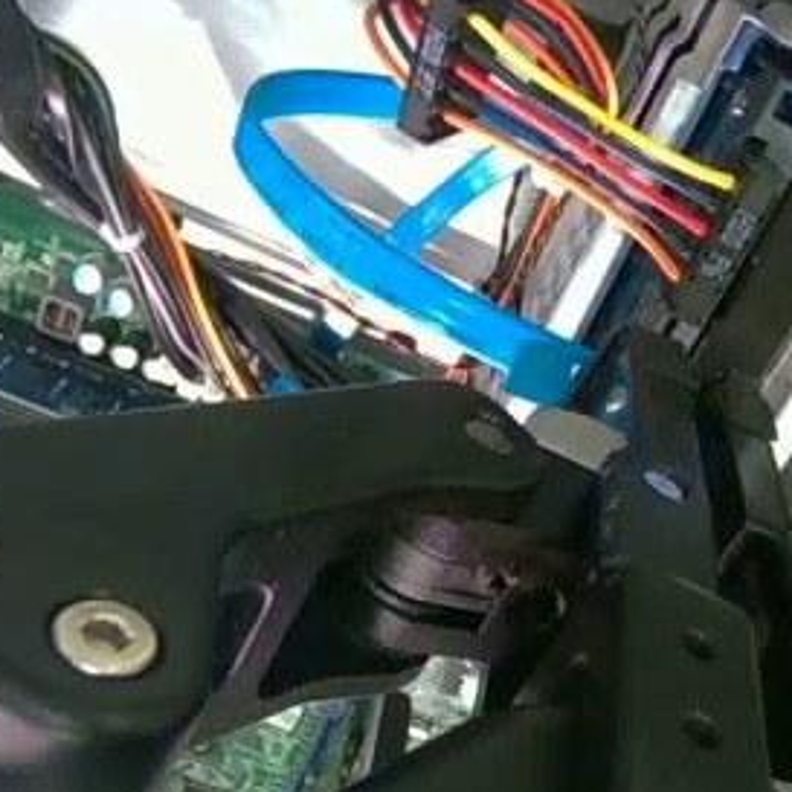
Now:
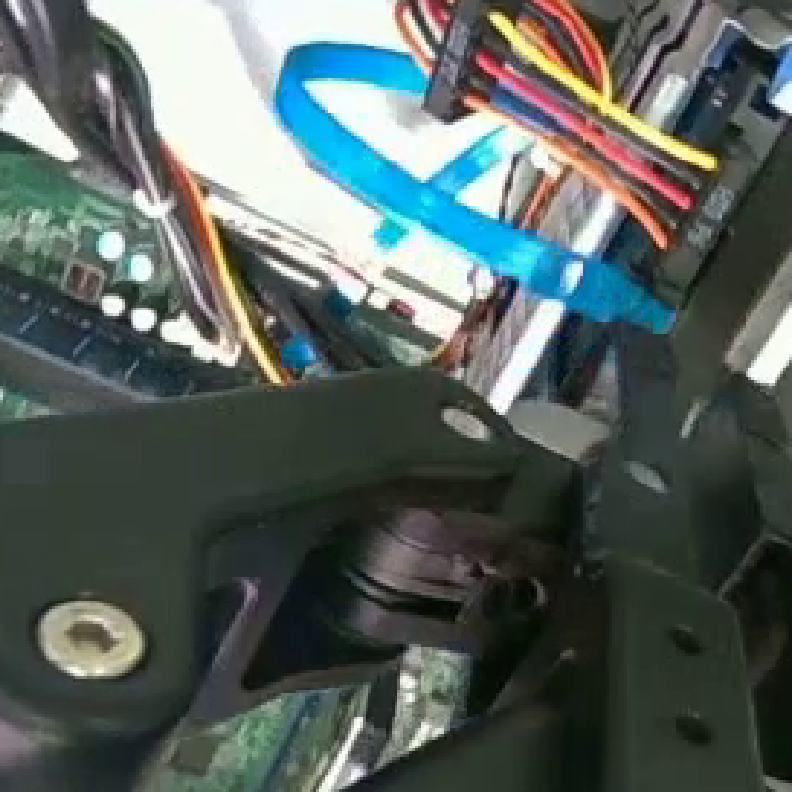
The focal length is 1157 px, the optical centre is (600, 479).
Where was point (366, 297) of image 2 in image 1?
[360, 330]
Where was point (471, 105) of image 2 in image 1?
[453, 123]
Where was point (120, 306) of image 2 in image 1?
[99, 344]
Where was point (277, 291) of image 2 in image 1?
[258, 328]
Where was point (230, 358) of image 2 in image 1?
[217, 397]
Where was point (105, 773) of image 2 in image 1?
on the gripper
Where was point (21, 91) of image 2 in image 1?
out of view
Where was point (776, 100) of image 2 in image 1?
out of view
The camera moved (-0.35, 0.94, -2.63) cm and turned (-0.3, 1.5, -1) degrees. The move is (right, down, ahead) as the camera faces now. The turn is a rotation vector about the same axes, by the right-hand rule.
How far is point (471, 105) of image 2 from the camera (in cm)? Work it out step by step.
Same point in image 1: (453, 123)
Lens distortion: small
Without the rotation = (453, 123) rotated by (0.3, -1.5, 1) degrees = (428, 112)
Parallax in x = 428 - 471 = -43 px
Pixels from centre = 428 - 600 = -172 px
Depth = (focal length * move right - pixels from centre * move ahead) / parallax = (1157 * (-0.35) - (-172) * (-2.63)) / (-43) = (-404.95 - 452.36) / (-43) = -857.31 / (-43) = 19.9 cm
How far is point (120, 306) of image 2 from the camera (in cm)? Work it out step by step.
Same point in image 1: (99, 344)
Lens distortion: small
Without the rotation = (99, 344) rotated by (0.3, -1.5, 1) degrees = (65, 327)
Parallax in x = 65 - 120 = -55 px
Pixels from centre = 65 - 600 = -535 px
Depth = (focal length * move right - pixels from centre * move ahead) / parallax = (1157 * (-0.35) - (-535) * (-2.63)) / (-55) = (-404.95 - 1407.05) / (-55) = -1812 / (-55) = 32.9 cm
